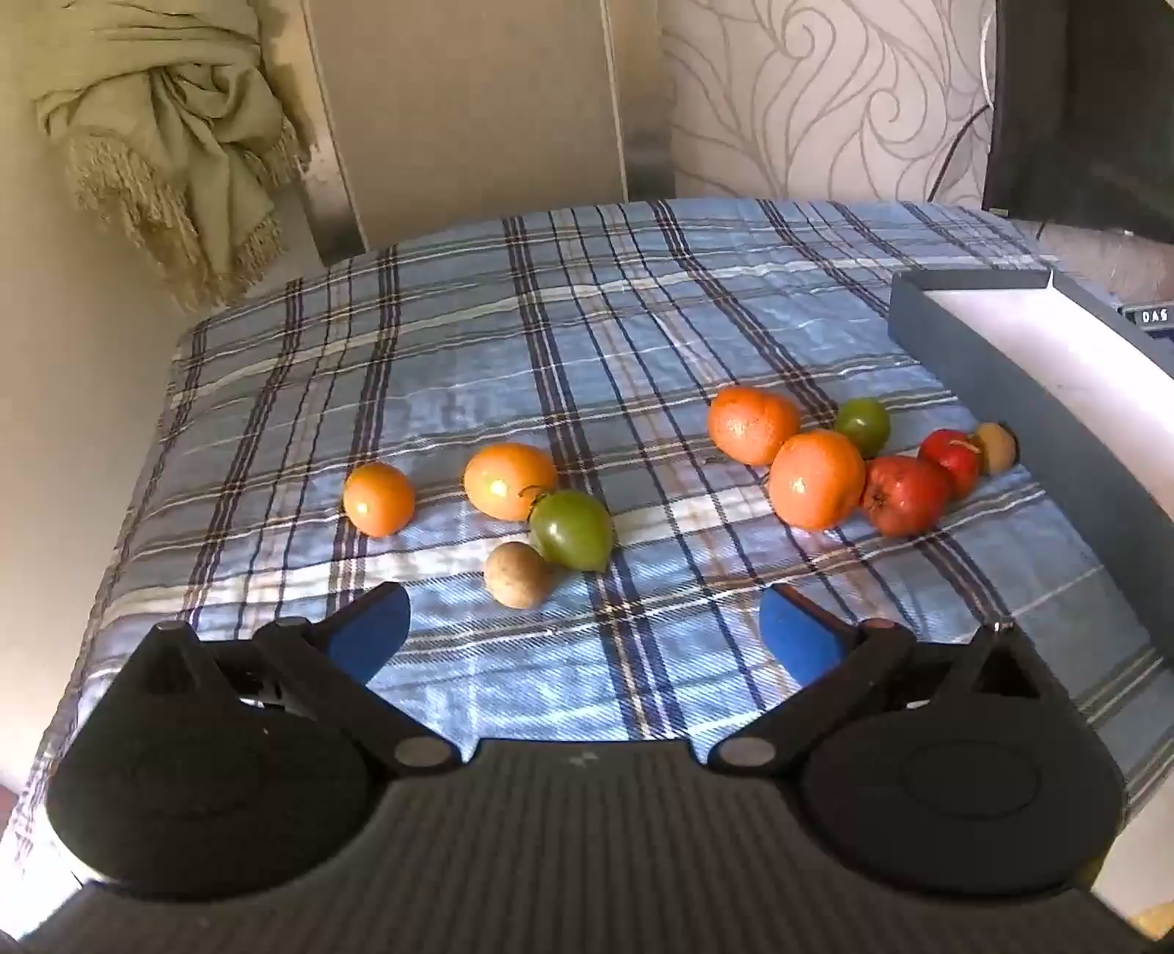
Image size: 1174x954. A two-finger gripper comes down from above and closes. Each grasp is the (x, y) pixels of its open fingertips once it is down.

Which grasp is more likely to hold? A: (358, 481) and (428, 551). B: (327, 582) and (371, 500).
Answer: A

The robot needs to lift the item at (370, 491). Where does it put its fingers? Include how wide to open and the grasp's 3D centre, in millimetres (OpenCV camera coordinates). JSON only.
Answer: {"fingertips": [[335, 542], [437, 486]], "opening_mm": 53, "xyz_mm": [-89, 24, 233]}

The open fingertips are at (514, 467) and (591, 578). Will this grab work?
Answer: Yes

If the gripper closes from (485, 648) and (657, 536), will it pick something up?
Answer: No

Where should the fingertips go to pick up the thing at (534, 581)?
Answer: [[451, 568], [641, 497]]

